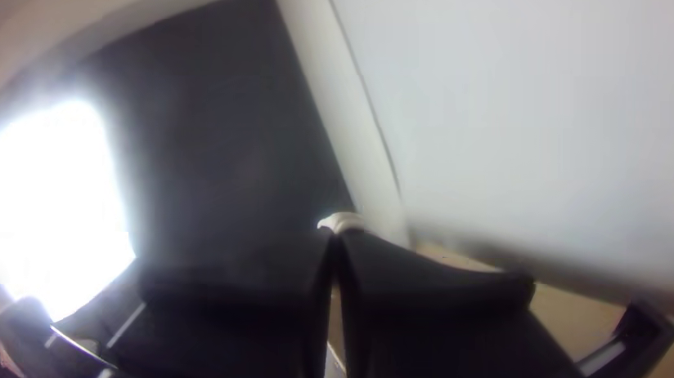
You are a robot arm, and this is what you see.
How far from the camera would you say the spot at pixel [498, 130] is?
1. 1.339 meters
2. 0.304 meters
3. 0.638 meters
3. 0.638 meters

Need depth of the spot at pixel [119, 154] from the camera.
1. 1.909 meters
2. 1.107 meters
2. 1.107 meters

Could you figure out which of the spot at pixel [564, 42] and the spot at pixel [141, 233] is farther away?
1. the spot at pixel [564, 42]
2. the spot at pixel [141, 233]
2. the spot at pixel [141, 233]

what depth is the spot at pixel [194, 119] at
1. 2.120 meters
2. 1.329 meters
2. 1.329 meters

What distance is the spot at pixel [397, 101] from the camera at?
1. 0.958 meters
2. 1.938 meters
1. 0.958 meters

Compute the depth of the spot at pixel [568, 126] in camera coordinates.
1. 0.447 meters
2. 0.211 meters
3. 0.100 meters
1. 0.447 meters

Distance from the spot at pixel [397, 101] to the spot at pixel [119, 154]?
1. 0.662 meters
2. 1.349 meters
2. 1.349 meters

